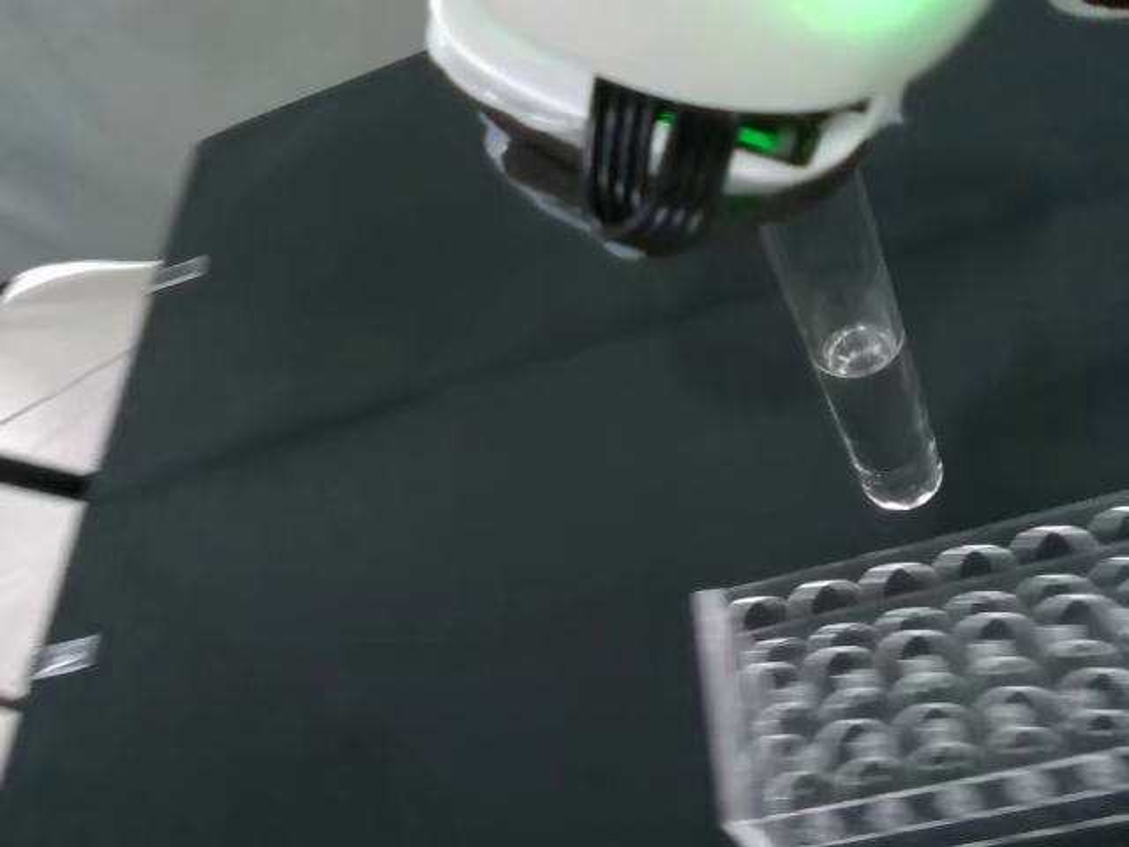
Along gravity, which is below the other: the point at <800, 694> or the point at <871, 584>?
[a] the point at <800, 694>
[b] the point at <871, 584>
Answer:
[a] the point at <800, 694>
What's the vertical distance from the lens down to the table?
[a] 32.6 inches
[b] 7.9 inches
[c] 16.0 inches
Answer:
[c] 16.0 inches
